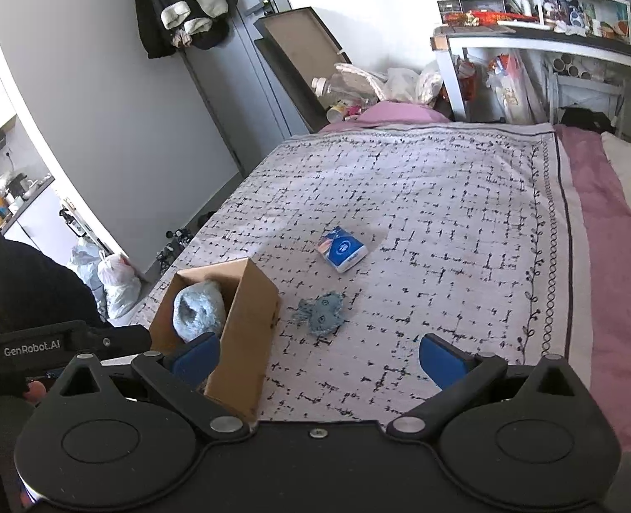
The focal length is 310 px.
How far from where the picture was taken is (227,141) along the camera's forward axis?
1816mm

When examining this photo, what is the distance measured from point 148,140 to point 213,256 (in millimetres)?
1181

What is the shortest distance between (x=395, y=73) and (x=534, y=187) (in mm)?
702

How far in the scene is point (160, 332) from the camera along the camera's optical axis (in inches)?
16.04

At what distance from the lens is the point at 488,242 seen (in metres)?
0.391

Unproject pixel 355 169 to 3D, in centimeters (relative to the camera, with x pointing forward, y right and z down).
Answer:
(65.9, 8.7, -19.0)

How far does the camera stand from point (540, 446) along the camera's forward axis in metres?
0.040

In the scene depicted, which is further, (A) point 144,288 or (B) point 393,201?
(A) point 144,288

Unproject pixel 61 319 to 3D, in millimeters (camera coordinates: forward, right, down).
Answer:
(829, -922, 223)

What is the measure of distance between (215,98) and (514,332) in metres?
1.830

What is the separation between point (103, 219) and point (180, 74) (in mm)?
915

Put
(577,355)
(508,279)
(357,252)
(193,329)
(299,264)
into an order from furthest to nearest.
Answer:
(299,264)
(357,252)
(193,329)
(508,279)
(577,355)

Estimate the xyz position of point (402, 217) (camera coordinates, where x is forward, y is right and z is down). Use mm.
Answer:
(480, 139, -62)

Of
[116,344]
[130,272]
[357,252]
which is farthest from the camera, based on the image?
[130,272]

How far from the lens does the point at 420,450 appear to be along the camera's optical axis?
0.047 m

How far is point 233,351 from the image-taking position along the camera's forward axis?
0.332m

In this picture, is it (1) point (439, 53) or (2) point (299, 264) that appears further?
(1) point (439, 53)

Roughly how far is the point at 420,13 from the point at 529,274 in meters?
1.041

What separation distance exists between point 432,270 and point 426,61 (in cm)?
99.3

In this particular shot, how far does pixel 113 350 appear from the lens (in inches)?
5.96

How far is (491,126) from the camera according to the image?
0.588 metres

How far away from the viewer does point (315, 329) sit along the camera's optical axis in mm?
386

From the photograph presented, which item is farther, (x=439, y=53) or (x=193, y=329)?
(x=439, y=53)
